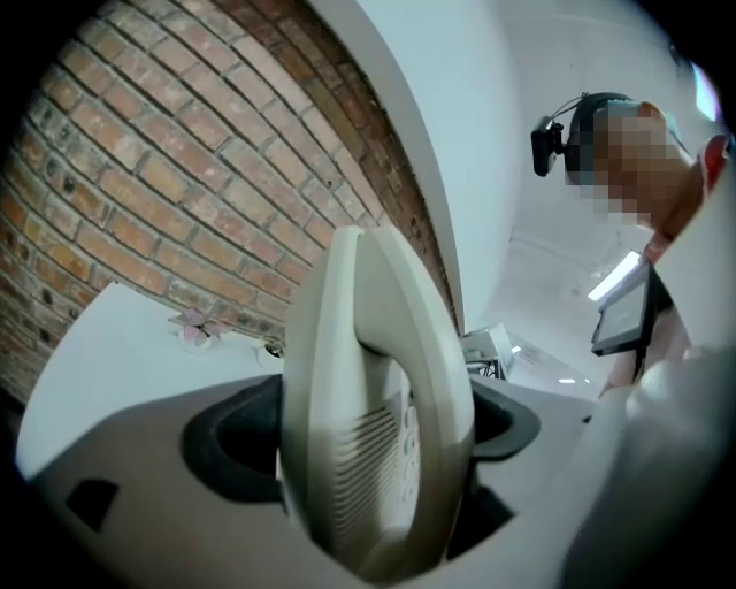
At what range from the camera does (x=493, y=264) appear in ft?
4.98

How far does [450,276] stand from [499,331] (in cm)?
86.1

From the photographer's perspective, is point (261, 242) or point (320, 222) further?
point (320, 222)

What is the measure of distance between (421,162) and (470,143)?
0.868 ft

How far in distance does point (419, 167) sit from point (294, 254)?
43.9cm

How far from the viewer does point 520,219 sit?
70.03 inches

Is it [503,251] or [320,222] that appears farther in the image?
[503,251]

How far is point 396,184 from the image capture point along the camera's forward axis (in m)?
0.51

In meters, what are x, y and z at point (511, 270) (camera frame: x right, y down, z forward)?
(2.738, -0.423, 2.786)

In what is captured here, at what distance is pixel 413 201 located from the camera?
23.26 inches

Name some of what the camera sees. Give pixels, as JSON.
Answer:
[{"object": "telephone", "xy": [374, 437]}]

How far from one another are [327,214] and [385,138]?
0.959ft

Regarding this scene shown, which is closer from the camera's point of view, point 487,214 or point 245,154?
point 245,154

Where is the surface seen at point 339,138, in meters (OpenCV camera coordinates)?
(-0.070, -0.371, 0.333)

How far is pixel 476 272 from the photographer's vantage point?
1.11 m

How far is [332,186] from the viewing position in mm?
385

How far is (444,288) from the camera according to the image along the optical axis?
3.725 ft

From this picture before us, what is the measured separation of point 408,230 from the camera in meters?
0.64
